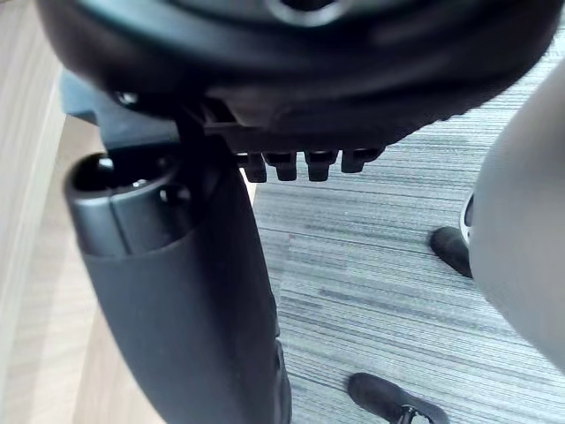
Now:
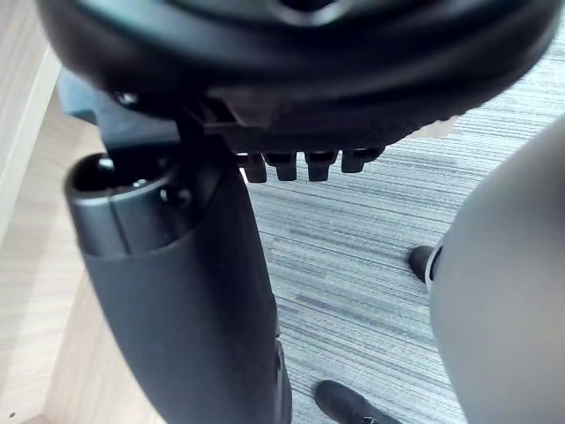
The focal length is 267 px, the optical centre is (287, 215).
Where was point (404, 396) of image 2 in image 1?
[439, 380]
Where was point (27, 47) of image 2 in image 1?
[36, 56]
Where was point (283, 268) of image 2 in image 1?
[302, 264]
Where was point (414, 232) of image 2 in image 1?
[433, 214]
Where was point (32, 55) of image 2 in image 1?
[42, 64]
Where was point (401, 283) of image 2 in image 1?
[424, 266]
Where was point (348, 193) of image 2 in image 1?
[360, 183]
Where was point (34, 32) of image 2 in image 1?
[41, 41]
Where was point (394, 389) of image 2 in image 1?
[428, 374]
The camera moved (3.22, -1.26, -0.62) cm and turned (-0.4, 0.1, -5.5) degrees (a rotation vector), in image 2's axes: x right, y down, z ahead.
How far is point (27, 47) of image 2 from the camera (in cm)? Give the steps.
In image 1: (36, 56)
Lens distortion: too large to triangulate
Depth by eye ≈ 28.4 cm
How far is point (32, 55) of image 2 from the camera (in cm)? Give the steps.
In image 1: (42, 64)
Lens distortion: too large to triangulate
Depth by eye ≈ 27.9 cm
